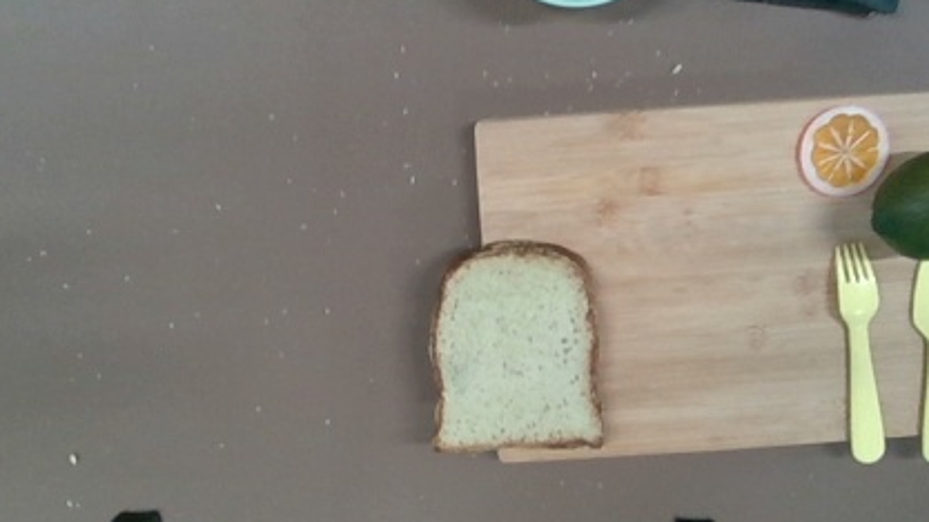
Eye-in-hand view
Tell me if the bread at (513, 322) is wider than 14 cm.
no

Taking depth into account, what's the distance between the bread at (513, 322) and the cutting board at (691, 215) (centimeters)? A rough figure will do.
13 cm

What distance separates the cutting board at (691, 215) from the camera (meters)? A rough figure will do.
0.56 m

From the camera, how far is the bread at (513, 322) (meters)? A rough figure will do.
0.56 m

